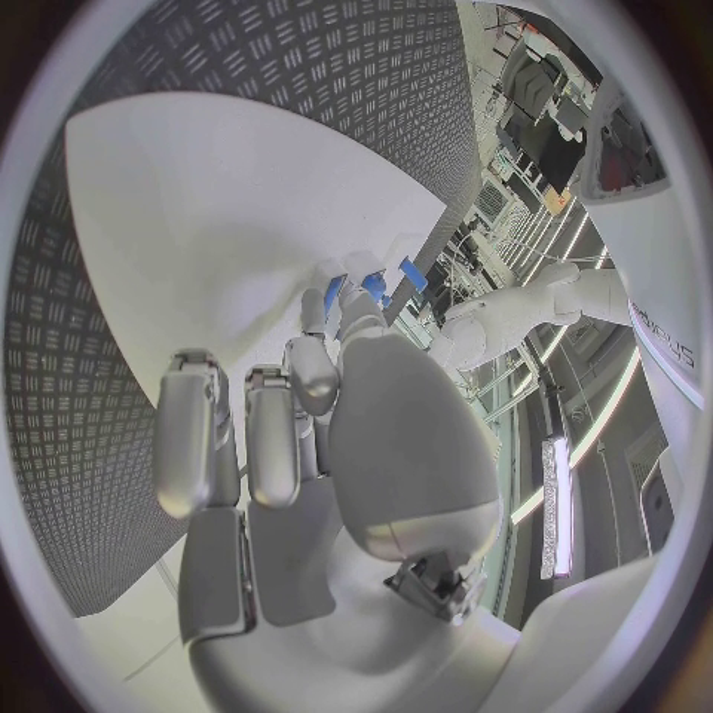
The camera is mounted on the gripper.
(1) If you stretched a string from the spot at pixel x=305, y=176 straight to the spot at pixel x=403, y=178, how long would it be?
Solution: Just about 0.102 m.
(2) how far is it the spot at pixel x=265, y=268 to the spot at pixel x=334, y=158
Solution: Best guess: 0.057 m.
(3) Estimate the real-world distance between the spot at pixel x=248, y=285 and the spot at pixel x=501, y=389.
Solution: Somewhere around 2.963 m.
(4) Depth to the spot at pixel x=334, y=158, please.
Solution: It's 0.080 m away.
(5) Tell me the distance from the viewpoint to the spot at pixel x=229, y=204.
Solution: That's 0.059 m.
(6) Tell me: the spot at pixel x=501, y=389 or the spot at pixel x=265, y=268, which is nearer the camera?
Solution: Looks like the spot at pixel x=265, y=268.
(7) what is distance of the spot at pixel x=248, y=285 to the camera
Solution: 0.092 m.
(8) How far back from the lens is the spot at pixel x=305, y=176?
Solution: It's 0.076 m away.
